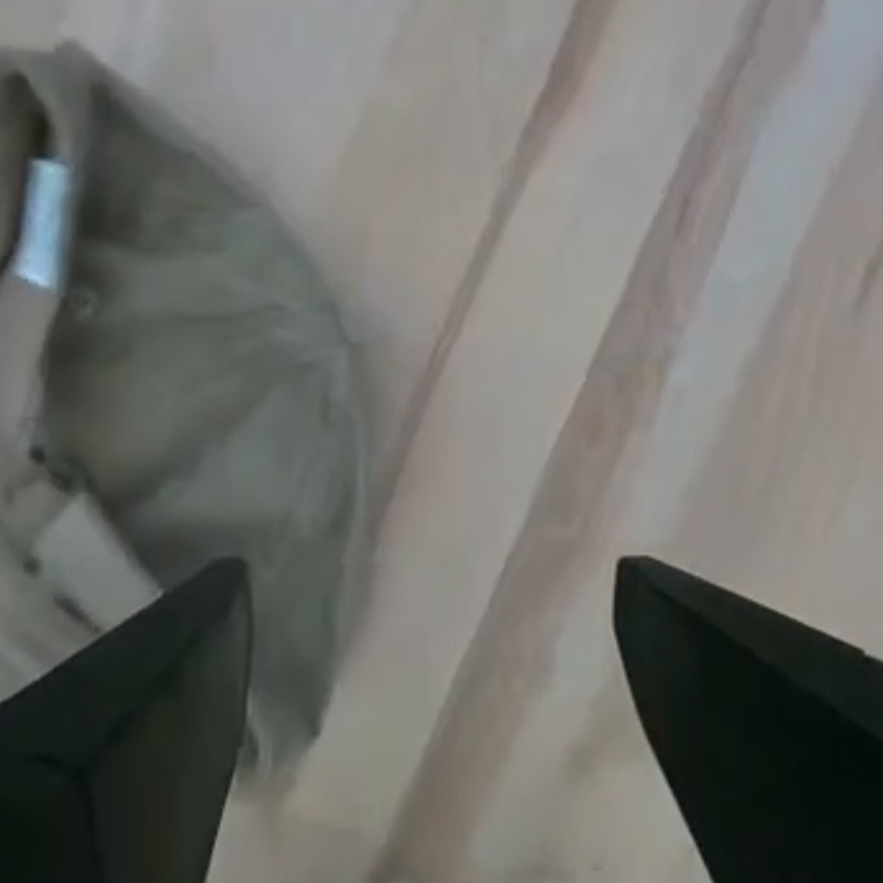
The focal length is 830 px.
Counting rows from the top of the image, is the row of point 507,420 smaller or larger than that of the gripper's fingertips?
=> The row number is smaller for point 507,420.
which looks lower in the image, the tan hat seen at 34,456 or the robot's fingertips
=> The robot's fingertips are lower in the image.
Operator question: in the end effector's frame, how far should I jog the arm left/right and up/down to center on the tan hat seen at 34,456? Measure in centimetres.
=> You'd move 9.8 cm to the left and 2.8 cm down.
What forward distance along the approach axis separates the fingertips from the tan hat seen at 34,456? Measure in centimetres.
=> 11.8 cm from the fingertips.
